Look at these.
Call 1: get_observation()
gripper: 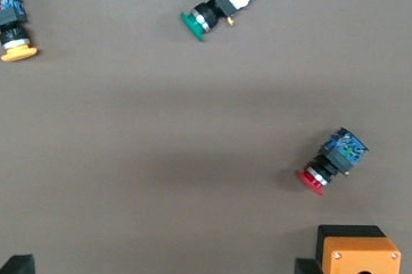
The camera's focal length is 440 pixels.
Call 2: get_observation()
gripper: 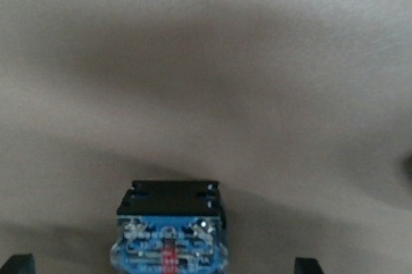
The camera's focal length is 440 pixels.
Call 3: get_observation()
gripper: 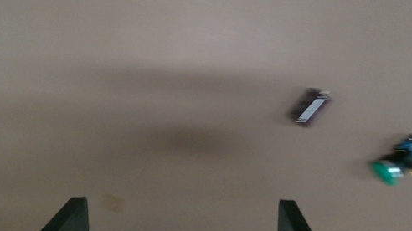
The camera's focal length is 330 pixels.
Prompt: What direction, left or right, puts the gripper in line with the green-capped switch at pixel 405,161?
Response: right

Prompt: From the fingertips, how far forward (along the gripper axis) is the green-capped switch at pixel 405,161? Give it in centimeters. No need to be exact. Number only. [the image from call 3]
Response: 27

